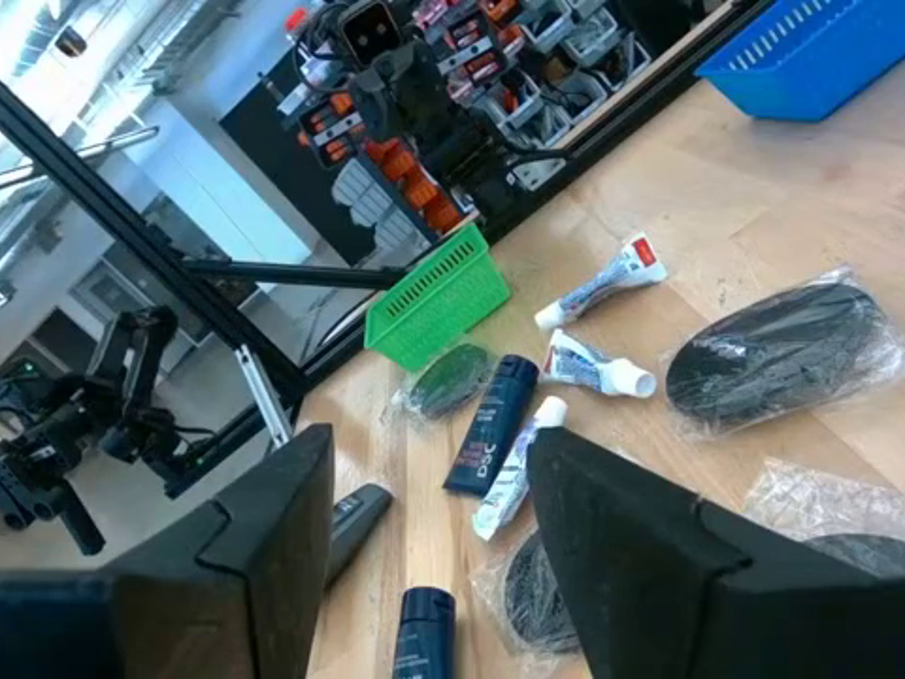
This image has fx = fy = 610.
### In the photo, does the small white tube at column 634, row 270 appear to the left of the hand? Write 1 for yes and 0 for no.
0

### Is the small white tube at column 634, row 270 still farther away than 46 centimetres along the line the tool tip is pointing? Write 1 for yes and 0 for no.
0

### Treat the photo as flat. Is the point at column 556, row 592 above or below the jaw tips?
below

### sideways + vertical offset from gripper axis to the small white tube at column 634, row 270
right 17.3 centimetres and down 4.5 centimetres

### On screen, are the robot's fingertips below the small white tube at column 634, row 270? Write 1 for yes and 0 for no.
1

